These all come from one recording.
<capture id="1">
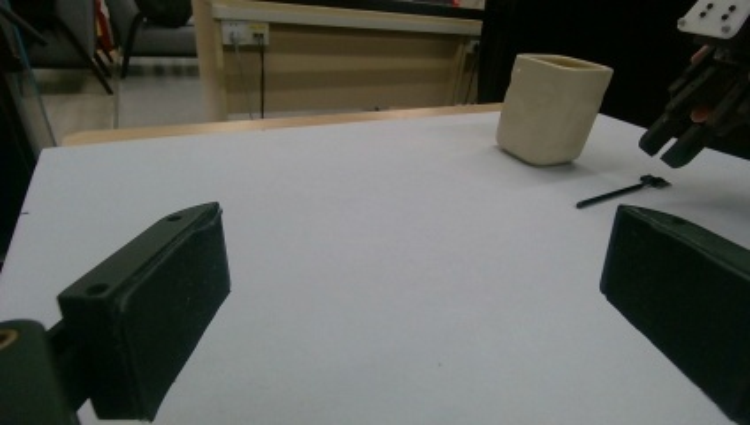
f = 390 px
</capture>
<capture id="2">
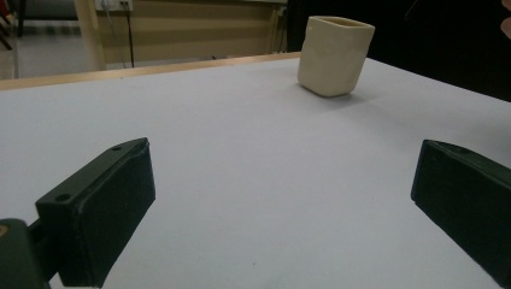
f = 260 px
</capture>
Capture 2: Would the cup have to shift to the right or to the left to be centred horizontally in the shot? Left
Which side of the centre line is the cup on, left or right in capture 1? Right
